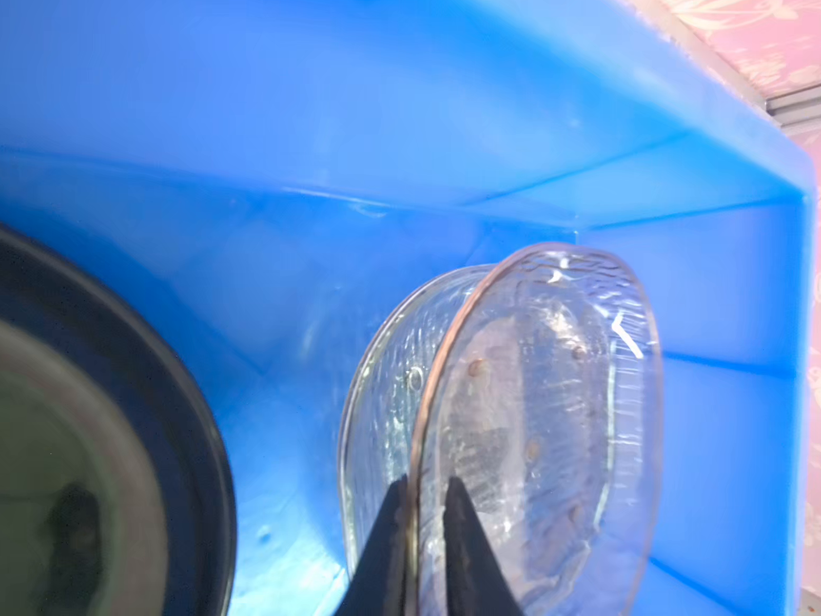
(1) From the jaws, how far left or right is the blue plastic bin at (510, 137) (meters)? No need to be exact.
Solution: Around 0.02 m to the right.
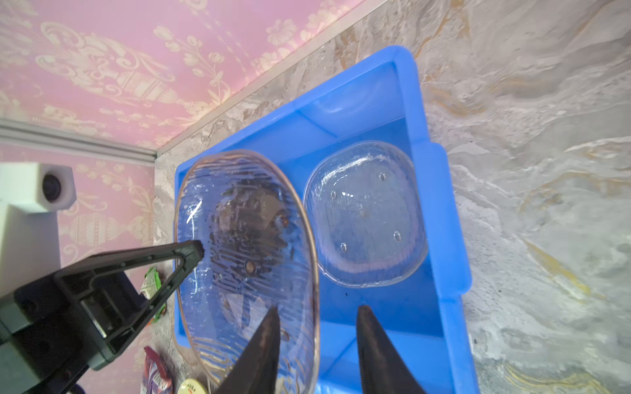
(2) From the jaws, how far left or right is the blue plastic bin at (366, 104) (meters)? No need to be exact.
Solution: Around 0.05 m to the right.
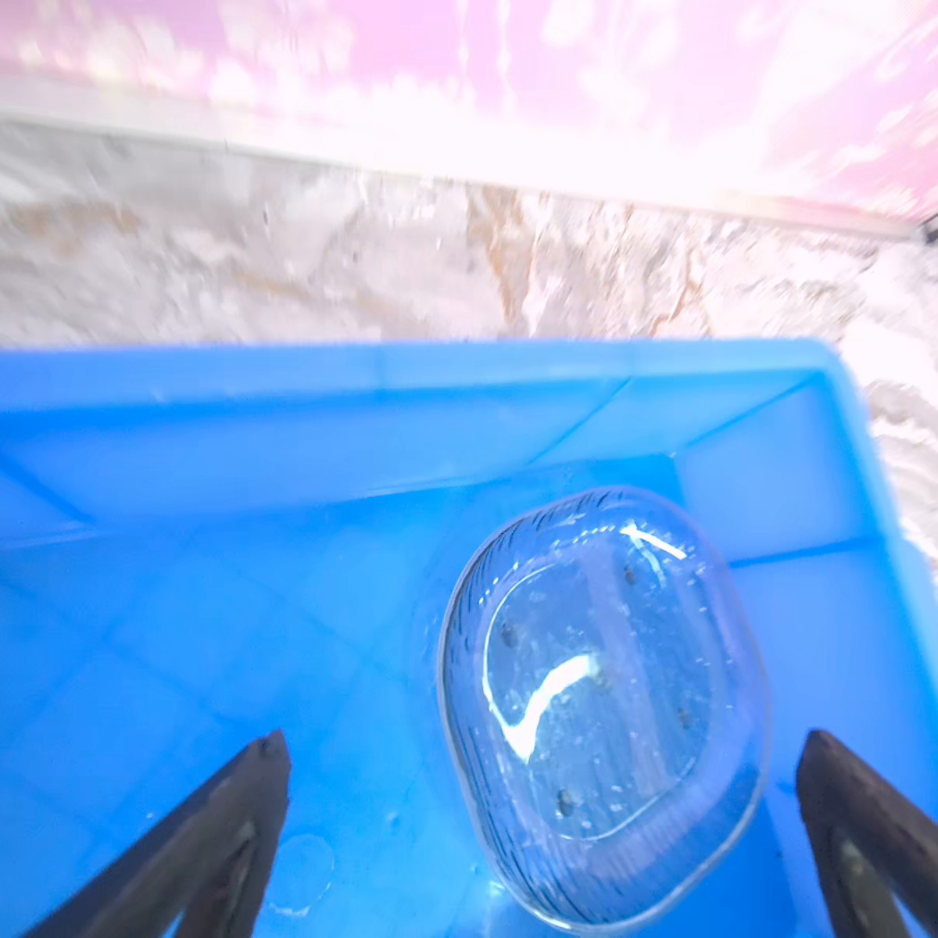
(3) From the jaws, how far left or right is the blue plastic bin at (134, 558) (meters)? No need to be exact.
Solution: Around 0.13 m to the left.
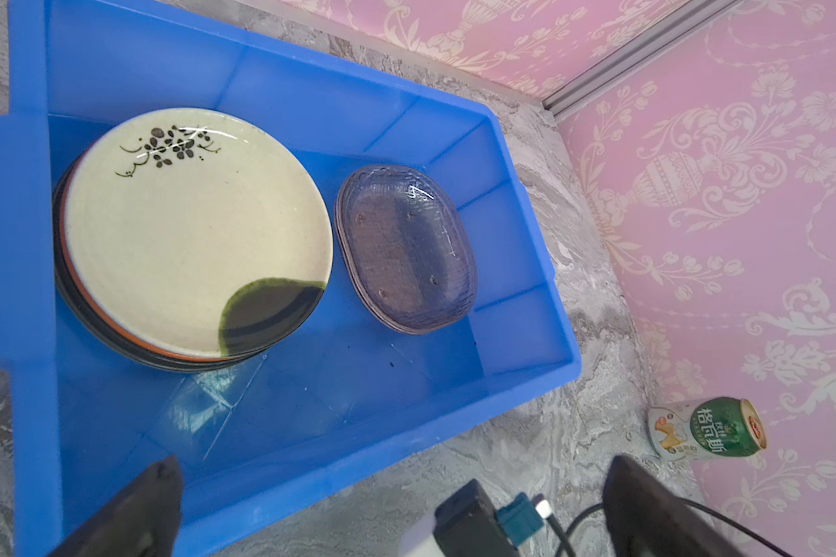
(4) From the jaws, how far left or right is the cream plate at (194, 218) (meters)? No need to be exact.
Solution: Around 0.12 m to the left.
